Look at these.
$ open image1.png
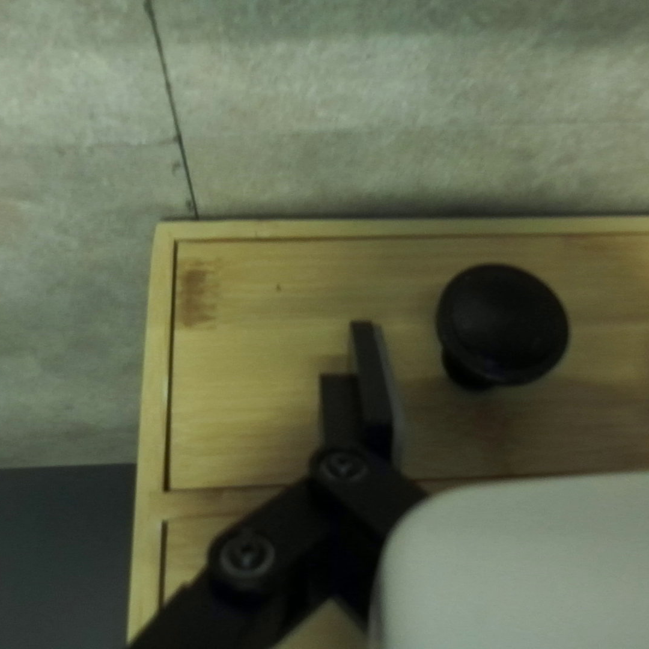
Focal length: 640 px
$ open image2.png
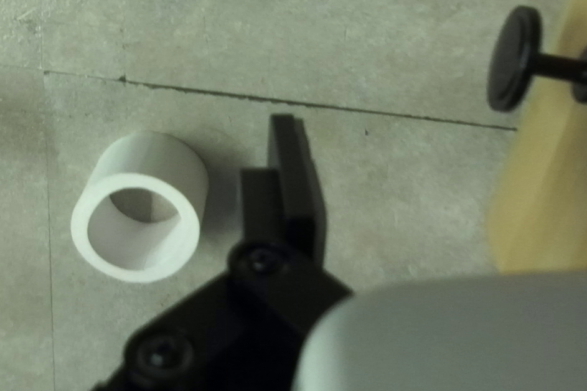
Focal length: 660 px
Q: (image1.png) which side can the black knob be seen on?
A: right
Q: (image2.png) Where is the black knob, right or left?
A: right
